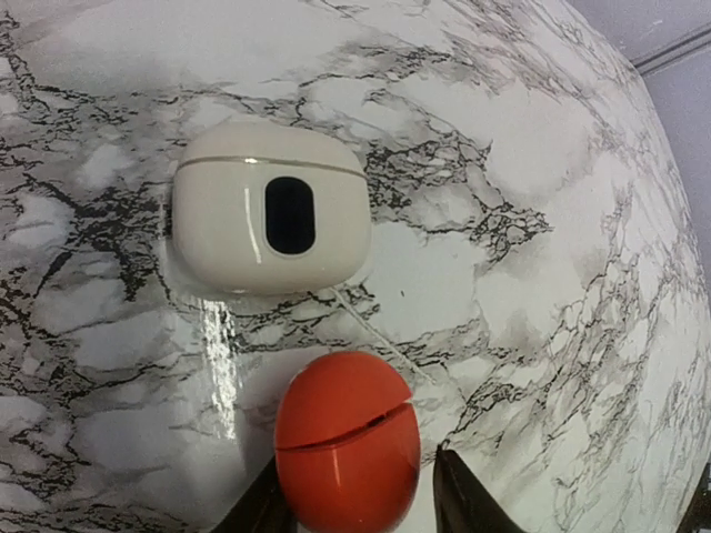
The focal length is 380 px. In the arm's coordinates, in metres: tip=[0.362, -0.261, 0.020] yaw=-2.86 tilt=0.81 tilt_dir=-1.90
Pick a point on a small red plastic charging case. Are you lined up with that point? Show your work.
Small red plastic charging case: pixel (347, 421)
Going straight down, the gripper lands at: (366, 468)
Error right in the picture ≈ -0.013 m
Error up in the picture ≈ 0.016 m
Picture right, in the arm's axes = (cos(yaw), sin(yaw)) = (cos(-2.86), sin(-2.86)) = (-0.961, -0.278)
Picture up, in the arm's axes = (-sin(yaw), cos(yaw)) = (0.278, -0.961)
Move = error right · picture right + error up · picture up = -0.013 · (-0.961, -0.278) + 0.016 · (0.278, -0.961) = (0.017, -0.012) m
Target = tip + move = (0.362, -0.261) + (0.017, -0.012) = (0.379, -0.273) m
Length of the move = √(0.017² + (-0.012)²) = 0.021 m
Lined up (within 0.02 m)? 0.021 ≥ 0.02, so no
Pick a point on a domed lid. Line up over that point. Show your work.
Domed lid: pixel (344, 391)
Going straight down, the gripper lands at: (366, 468)
Error right in the picture ≈ -0.012 m
Error up in the picture ≈ 0.023 m
Picture right, in the arm's axes = (cos(yaw), sin(yaw)) = (cos(-2.86), sin(-2.86)) = (-0.961, -0.278)
Picture up, in the arm's axes = (-sin(yaw), cos(yaw)) = (0.278, -0.961)
Move = error right · picture right + error up · picture up = -0.012 · (-0.961, -0.278) + 0.023 · (0.278, -0.961) = (0.018, -0.019) m
Target = tip + move = (0.362, -0.261) + (0.018, -0.019) = (0.380, -0.280) m
Length of the move = √(0.018² + (-0.019)²) = 0.026 m
Lined up already (within 0.02 m)? 0.026 ≥ 0.02, so no
